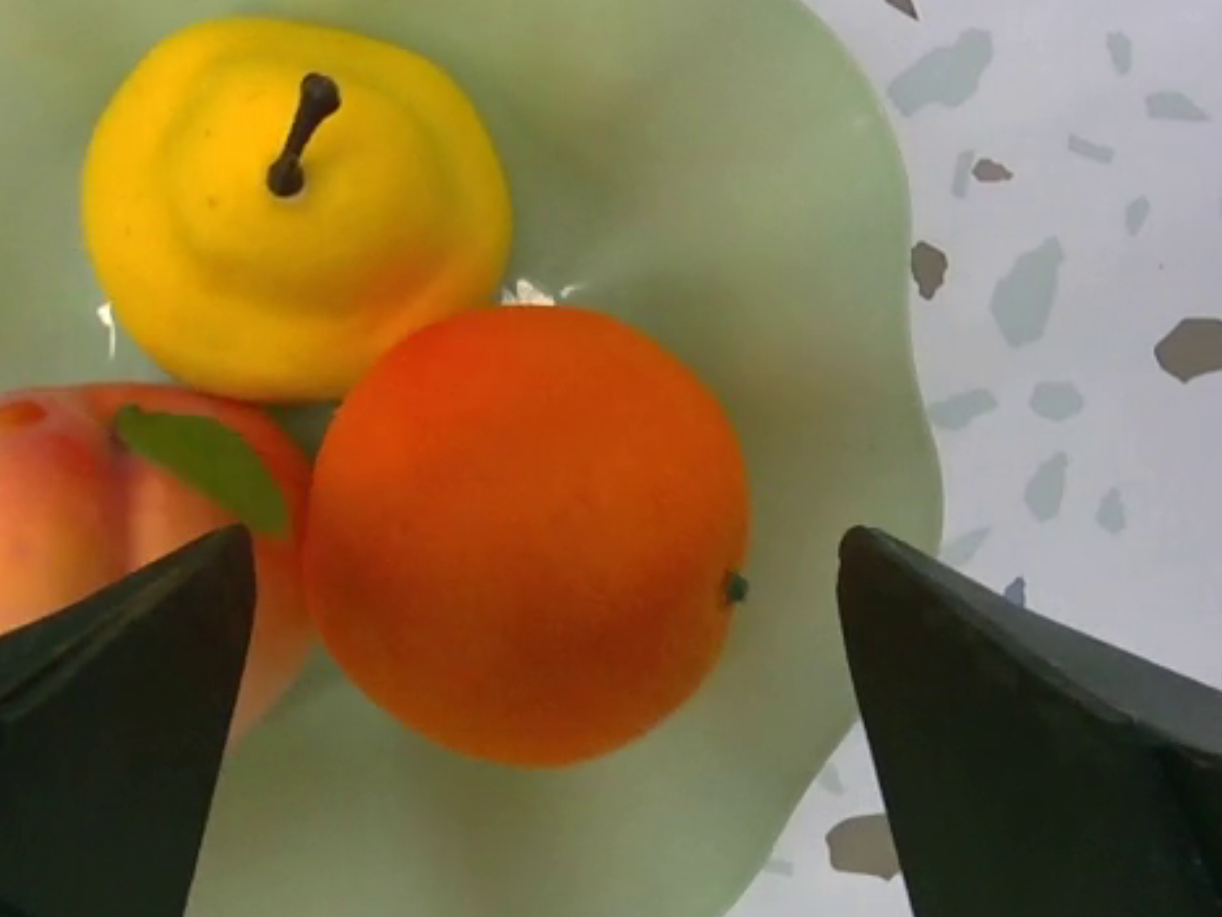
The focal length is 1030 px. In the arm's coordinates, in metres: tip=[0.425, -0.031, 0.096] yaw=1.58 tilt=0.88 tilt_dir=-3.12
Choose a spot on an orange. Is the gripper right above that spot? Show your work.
Orange: at (520, 534)
Going straight down, the gripper lands at: (544, 555)
Error right in the image: about -0.003 m
Error up in the image: about 0.003 m
Image right, in the arm's axes = (cos(yaw), sin(yaw)) = (cos(1.58), sin(1.58)) = (-0.009, 1.000)
Image up, in the arm's axes = (-sin(yaw), cos(yaw)) = (-1.000, -0.009)
Move = error right * image right + error up * image up = -0.003 * (-0.009, 1.000) + 0.003 * (-1.000, -0.009) = (-0.003, -0.003) m
Target = tip + move = (0.425, -0.031) + (-0.003, -0.003) = (0.422, -0.034) m
Distance to move = sqrt((-0.003)^2 + (-0.003)^2) = 0.004 m
Lined up (within 0.02 m)? 0.004 < 0.02, so yes
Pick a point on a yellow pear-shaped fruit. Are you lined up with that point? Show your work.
Yellow pear-shaped fruit: at (293, 207)
Going straight down, the gripper lands at: (544, 555)
Error right in the image: about -0.038 m
Error up in the image: about 0.051 m
Image right, in the arm's axes = (cos(yaw), sin(yaw)) = (cos(1.58), sin(1.58)) = (-0.009, 1.000)
Image up, in the arm's axes = (-sin(yaw), cos(yaw)) = (-1.000, -0.009)
Move = error right * image right + error up * image up = -0.038 * (-0.009, 1.000) + 0.051 * (-1.000, -0.009) = (-0.051, -0.038) m
Target = tip + move = (0.425, -0.031) + (-0.051, -0.038) = (0.374, -0.069) m
Distance to move = sqrt((-0.051)^2 + (-0.038)^2) = 0.064 m
Lined up (within 0.02 m)? 0.064 >= 0.02, so no
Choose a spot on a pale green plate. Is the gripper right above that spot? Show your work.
Pale green plate: at (755, 103)
Going straight down, the gripper lands at: (544, 555)
Error right in the image: about 0.035 m
Error up in the image: about 0.073 m
Image right, in the arm's axes = (cos(yaw), sin(yaw)) = (cos(1.58), sin(1.58)) = (-0.009, 1.000)
Image up, in the arm's axes = (-sin(yaw), cos(yaw)) = (-1.000, -0.009)
Move = error right * image right + error up * image up = 0.035 * (-0.009, 1.000) + 0.073 * (-1.000, -0.009) = (-0.073, 0.034) m
Target = tip + move = (0.425, -0.031) + (-0.073, 0.034) = (0.352, 0.003) m
Distance to move = sqrt((-0.073)^2 + 0.034^2) = 0.081 m
Lined up (within 0.02 m)? 0.081 >= 0.02, so no
